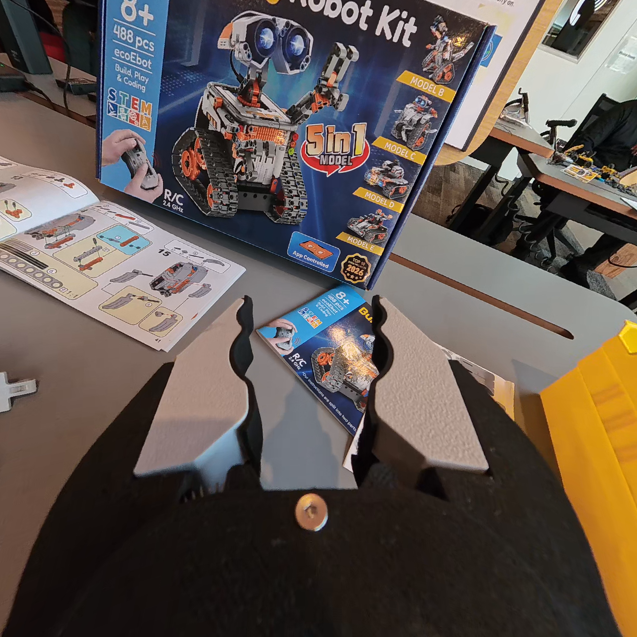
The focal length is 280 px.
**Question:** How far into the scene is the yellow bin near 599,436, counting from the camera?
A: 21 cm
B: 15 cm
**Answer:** A

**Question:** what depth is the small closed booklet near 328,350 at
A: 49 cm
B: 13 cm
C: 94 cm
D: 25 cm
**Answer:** D

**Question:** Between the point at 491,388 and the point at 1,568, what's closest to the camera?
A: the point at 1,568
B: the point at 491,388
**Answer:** A

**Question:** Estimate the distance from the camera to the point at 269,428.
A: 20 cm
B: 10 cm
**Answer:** A

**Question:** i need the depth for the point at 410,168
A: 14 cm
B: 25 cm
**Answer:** B

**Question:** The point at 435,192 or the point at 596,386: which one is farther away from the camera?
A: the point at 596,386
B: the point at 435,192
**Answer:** B

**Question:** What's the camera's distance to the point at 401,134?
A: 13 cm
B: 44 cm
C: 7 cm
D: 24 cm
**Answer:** D

